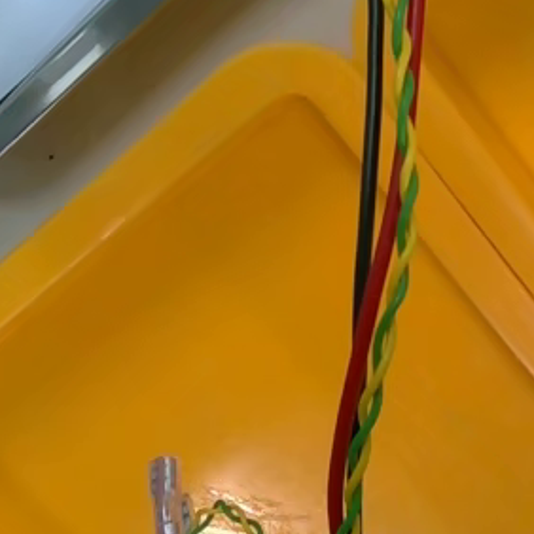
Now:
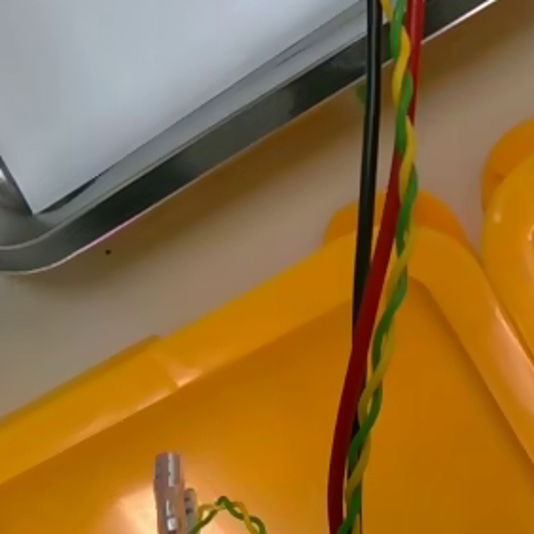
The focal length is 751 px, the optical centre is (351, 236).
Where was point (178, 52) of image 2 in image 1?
out of view
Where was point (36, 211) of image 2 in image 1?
out of view
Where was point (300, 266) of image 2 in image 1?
[190, 97]
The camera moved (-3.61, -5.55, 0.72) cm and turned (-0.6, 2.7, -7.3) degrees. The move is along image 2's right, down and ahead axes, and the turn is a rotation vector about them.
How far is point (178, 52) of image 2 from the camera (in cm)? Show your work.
In image 1: out of view, so can't triangulate
Depth by eye ≈ 24.8 cm
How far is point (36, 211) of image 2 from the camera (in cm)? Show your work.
In image 1: out of view, so can't triangulate
Depth by eye ≈ 26.3 cm
